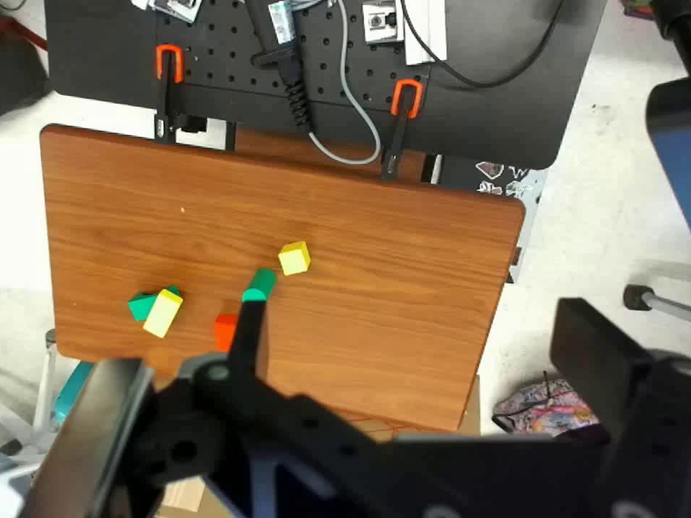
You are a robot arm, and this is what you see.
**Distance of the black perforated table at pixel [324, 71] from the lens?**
About 57.5 cm.

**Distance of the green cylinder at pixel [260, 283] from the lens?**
About 64.9 cm.

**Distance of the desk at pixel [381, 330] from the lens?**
About 69.4 cm.

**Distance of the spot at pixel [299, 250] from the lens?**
About 62.9 cm.

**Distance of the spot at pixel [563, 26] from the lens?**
About 53.4 cm.

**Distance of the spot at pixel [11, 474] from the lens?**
About 122.3 cm.

